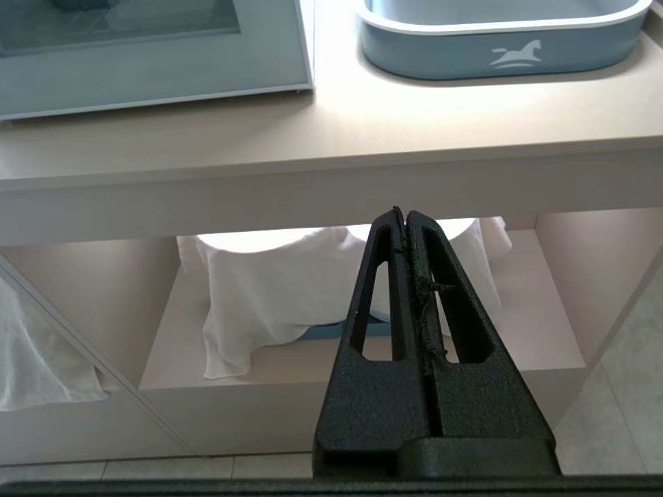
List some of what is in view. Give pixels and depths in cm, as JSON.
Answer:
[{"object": "fridge door", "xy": [132, 68], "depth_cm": 48.6}]

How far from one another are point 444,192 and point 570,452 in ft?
3.055

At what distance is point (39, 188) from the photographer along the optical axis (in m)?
0.480

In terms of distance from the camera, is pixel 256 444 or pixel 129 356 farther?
pixel 256 444

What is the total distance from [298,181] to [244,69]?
13.8cm

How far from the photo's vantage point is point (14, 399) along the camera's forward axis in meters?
0.877

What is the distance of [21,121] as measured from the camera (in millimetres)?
545

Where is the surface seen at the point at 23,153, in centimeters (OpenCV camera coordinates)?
(-32.6, -10.1, 50.0)

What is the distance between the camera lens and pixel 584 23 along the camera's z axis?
0.458m

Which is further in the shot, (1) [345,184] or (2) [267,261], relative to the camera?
(2) [267,261]

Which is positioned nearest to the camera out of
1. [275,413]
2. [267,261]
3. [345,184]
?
[345,184]

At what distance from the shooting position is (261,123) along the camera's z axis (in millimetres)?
490

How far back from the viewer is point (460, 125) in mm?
452

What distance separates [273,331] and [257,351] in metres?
0.067

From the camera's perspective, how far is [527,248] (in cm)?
96.3

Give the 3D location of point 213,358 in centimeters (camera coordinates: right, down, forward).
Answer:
(-22.2, 20.9, 86.9)

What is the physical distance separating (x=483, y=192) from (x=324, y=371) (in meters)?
0.493

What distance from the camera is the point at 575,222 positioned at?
78.3 centimetres
